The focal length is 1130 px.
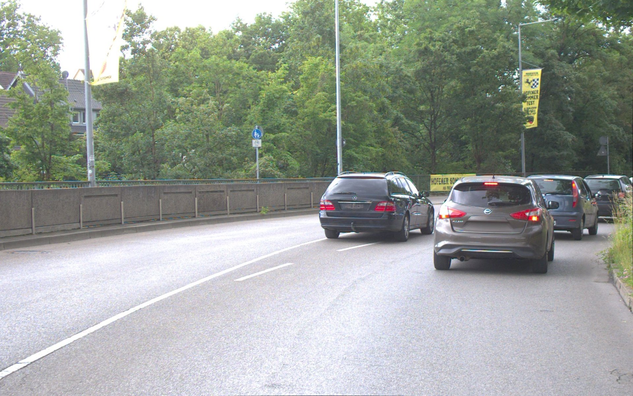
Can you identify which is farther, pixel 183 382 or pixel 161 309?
pixel 161 309

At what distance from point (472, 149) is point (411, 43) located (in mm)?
8911

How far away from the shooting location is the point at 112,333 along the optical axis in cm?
1073

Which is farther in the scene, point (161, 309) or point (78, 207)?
point (78, 207)

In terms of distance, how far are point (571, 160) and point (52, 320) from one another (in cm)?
6797

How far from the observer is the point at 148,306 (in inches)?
505

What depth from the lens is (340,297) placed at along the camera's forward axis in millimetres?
14031

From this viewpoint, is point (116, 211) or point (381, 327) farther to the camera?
point (116, 211)

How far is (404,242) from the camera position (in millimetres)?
24071

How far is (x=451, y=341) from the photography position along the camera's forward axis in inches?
421

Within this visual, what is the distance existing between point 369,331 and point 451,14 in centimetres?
6549

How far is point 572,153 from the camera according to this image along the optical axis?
2948 inches

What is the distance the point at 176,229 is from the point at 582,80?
52.5 meters

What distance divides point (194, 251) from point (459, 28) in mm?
53815

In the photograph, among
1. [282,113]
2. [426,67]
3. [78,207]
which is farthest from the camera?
[426,67]

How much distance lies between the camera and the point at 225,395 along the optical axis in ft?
25.9

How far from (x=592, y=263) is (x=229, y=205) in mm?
13836

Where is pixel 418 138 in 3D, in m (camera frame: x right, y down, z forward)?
(6.00, -3.18, 65.04)

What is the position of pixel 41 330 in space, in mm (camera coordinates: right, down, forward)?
(-2630, 1301, 10868)

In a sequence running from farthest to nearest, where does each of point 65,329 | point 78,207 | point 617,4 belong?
point 78,207 → point 617,4 → point 65,329

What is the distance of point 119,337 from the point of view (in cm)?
1055

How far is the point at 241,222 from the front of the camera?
31.0 m

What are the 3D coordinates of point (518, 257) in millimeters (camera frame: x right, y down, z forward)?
(3057, 941, 16952)
